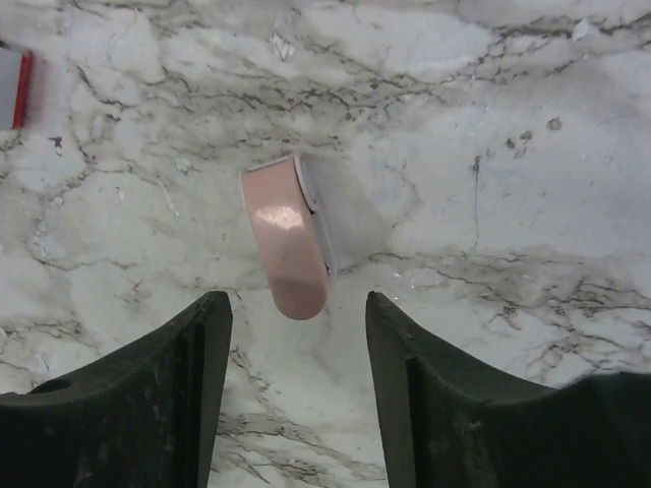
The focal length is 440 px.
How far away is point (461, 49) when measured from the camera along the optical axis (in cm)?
18.4

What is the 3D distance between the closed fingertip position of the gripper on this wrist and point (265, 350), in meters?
0.089

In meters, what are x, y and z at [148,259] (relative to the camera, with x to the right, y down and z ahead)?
(-0.089, 0.008, 0.218)

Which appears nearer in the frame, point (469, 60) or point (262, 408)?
point (469, 60)

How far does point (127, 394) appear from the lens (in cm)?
6.8

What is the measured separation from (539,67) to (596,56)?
2.3 centimetres

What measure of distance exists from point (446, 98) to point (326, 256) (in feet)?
0.288

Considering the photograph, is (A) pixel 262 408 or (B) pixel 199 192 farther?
(A) pixel 262 408

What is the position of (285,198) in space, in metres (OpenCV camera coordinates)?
(-0.016, -0.018, 0.172)

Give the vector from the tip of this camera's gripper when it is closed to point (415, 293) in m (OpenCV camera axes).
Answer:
(0.053, 0.004, 0.066)

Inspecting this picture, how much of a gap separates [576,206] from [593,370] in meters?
0.085

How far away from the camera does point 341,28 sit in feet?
0.605

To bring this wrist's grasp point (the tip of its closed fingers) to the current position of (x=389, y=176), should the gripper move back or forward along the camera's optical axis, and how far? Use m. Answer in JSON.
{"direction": "forward", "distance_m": 0.051}

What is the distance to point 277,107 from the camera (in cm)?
19.5

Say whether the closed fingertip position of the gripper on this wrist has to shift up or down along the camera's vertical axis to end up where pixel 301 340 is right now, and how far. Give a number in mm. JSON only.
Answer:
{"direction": "down", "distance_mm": 29}

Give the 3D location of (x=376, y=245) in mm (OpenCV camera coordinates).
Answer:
(24, 1, 209)

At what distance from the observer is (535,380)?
0.225m

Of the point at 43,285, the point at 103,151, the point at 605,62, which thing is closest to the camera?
the point at 605,62

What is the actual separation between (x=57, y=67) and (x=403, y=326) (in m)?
0.193

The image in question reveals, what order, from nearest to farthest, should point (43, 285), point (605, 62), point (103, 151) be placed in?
1. point (605, 62)
2. point (103, 151)
3. point (43, 285)

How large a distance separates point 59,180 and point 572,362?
0.267 m

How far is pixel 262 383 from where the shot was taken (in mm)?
234

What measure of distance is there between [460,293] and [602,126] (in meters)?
0.094

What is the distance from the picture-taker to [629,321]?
213 millimetres

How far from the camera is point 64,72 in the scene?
0.195 metres

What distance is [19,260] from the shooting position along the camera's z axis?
22.2cm

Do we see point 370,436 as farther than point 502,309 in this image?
Yes
